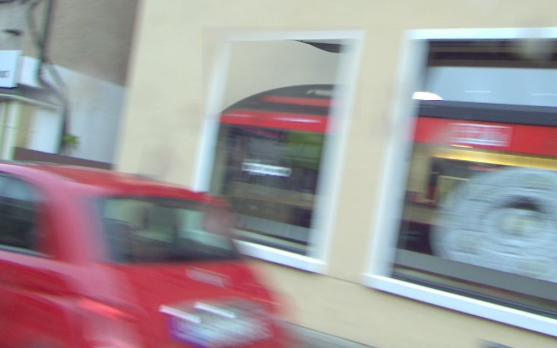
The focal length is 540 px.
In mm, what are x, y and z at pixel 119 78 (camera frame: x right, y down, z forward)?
(-3192, -1866, 11657)

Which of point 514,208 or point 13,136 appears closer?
point 514,208

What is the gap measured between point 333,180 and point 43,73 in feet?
22.3

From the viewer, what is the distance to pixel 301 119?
6342 millimetres

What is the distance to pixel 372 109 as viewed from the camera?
569 centimetres

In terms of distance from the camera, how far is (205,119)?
7.27m

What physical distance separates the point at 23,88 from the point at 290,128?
604cm

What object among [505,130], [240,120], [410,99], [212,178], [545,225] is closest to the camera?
[545,225]

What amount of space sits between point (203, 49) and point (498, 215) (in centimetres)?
444

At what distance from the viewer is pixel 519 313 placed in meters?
4.50

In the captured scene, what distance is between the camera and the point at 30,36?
10.2 meters

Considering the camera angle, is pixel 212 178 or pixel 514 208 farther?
pixel 212 178

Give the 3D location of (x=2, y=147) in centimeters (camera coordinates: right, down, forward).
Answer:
(-479, -44, 1021)

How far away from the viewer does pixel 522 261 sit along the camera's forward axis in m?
4.64

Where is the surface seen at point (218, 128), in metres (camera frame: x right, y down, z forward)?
(-0.75, -0.57, 7.22)

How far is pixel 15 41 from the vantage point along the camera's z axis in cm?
1032

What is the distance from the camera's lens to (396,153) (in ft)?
18.0

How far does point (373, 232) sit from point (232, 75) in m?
3.11

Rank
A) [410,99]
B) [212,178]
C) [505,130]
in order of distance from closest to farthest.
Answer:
[505,130]
[410,99]
[212,178]

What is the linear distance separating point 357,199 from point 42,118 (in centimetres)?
717

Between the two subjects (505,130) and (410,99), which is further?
(410,99)

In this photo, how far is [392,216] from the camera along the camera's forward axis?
214 inches

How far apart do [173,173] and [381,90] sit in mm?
3197
